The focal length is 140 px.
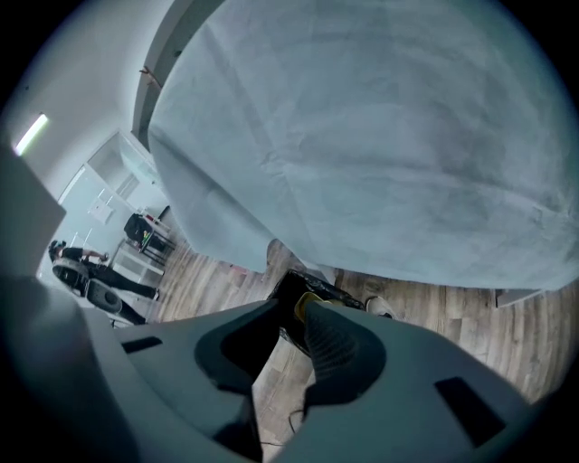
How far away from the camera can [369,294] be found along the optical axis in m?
0.56

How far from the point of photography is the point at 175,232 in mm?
2147

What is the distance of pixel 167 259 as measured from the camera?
5.514ft

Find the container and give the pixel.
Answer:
(307, 297)

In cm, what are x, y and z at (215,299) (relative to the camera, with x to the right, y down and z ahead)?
(-56.6, 49.1, 89.5)

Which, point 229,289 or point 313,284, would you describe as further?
point 229,289

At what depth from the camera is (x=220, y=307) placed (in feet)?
2.78

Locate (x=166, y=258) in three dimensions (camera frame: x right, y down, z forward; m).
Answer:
(-1.975, 0.379, 1.721)

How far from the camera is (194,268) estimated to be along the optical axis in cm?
121.8

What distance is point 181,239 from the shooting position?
1808 millimetres

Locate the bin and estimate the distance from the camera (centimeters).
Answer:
(288, 288), 46.6 centimeters

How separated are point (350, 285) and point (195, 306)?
3.886ft

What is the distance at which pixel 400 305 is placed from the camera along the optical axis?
18.76 inches

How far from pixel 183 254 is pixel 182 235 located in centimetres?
56.5

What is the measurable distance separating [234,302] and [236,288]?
10.0cm

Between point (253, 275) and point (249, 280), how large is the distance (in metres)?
0.05

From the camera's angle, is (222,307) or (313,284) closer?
(313,284)

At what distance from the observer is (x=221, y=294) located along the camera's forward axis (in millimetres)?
902
